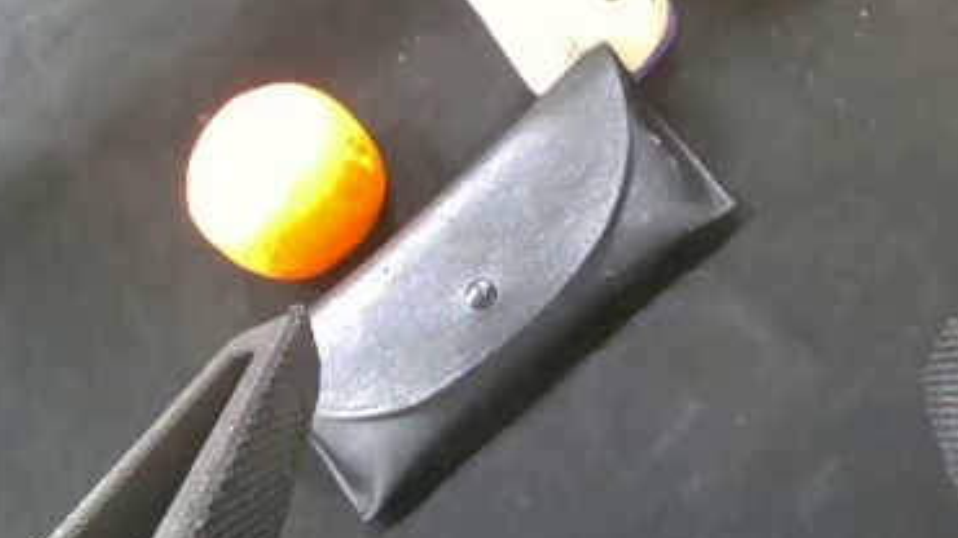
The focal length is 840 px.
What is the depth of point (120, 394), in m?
0.372
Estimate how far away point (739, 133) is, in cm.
28.6
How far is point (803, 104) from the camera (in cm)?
27.9
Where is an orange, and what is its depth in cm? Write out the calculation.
Position in the image: (286, 174)
Edge pixels: (216, 114), (352, 249)
Span in pixels = sqrt((352 - 216)^2 + (249 - 114)^2) = 192 px
Actual span: about 7.4 cm
Depth = focal length * actual span / span in pixels = 840 * 7.4 / 192 = 32.4 cm
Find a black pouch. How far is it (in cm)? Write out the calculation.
Position in the image: (573, 208)
Edge pixels: (318, 448), (663, 127)
Span in pixels = sqrt((663 - 318)^2 + (448 - 127)^2) = 471 px
Actual span: about 15.7 cm
Depth = focal length * actual span / span in pixels = 840 * 15.7 / 471 = 28.0 cm
